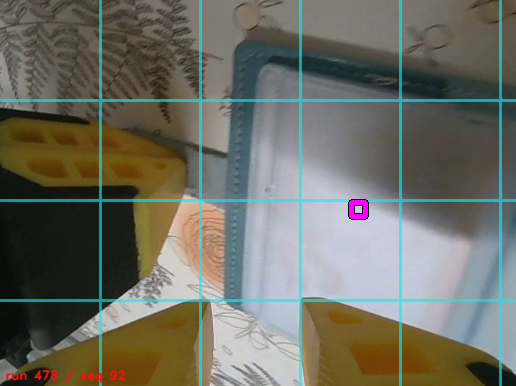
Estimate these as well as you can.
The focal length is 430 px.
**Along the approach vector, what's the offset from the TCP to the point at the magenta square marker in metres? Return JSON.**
{"value_m": 0.030}

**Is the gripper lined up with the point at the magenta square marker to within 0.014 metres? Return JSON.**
{"value": false}

